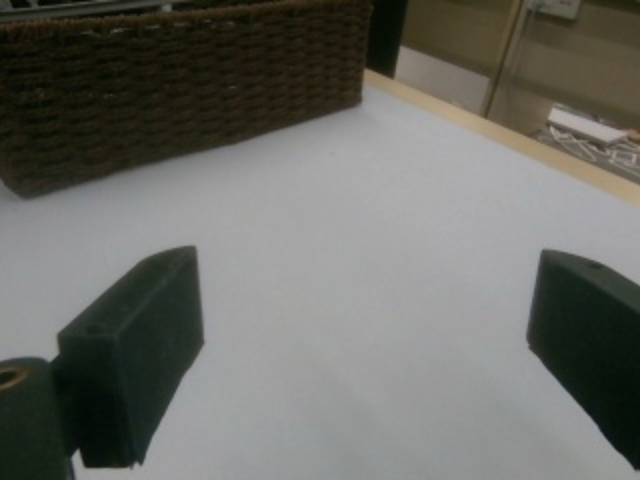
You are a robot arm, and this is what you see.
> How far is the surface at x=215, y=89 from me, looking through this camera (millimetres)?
393
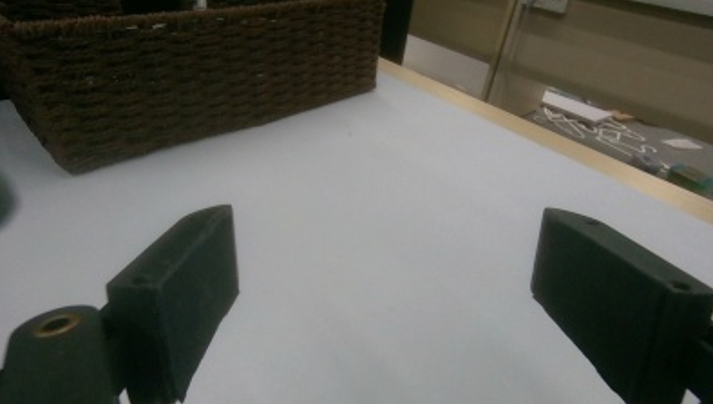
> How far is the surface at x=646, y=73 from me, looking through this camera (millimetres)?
1413
